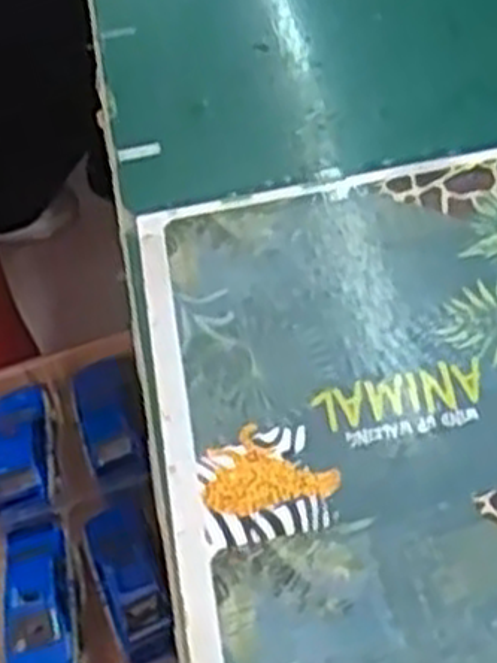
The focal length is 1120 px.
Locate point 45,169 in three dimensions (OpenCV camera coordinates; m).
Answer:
(-0.190, -0.153, 1.054)

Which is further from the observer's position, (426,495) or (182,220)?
(182,220)

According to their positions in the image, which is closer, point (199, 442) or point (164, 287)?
point (199, 442)

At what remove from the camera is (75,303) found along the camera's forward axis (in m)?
1.186

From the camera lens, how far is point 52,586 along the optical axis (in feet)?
2.788

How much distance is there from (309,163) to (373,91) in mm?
54

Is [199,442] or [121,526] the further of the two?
[121,526]

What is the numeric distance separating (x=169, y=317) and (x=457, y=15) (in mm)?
200

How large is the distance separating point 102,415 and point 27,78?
289 millimetres

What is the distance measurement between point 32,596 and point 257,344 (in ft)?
1.685

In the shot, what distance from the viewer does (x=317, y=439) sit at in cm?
37.5

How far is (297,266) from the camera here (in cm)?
41.5

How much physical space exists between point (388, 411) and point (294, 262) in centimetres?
7.2

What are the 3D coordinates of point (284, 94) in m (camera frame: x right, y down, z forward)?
(0.015, -0.099, 0.463)

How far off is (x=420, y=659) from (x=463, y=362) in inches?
4.04

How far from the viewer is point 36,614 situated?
84.6 cm

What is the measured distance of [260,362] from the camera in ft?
1.300

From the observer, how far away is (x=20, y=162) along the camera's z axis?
1.034 metres

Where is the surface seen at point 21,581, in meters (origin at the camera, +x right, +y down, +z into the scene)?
(-0.167, 0.184, 0.863)

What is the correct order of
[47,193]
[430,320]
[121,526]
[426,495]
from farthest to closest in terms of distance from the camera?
[47,193] > [121,526] > [430,320] > [426,495]

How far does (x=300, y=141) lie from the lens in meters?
0.448

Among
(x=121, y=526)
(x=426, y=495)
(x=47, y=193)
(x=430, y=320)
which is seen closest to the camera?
(x=426, y=495)

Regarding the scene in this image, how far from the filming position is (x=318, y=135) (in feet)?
1.482
